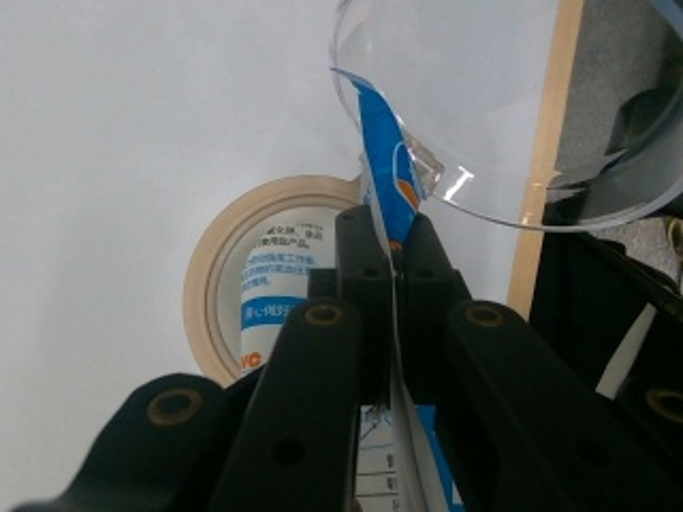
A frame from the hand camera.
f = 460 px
Give me the range from the camera to the tape roll at <216, 265>. Measure in millimeters. A rough figure will do. Leave out the unit. Answer: 138
what depth is the spot at pixel <223, 331> at
Measure in millimeters. A rough figure will do. Leave out the unit. Answer: 139
I need to know: is the spot at pixel <581, 272> nearer the camera than the spot at pixel <237, 299> is? True or false? Answer: false
Next: the spot at pixel <94, 269> or the spot at pixel <455, 393>, which is closer to the camera? Answer: spot at pixel <455, 393>
Taking depth into account, what's the distance between the tape roll at <216, 265> and the spot at pixel <581, 272> in millimeters? A rough figure will do. Leave out the unit. Answer: 293
Find the depth of the spot at pixel <489, 487>. Measure in millimeters. A rough figure will do. Leave out the unit. Answer: 64
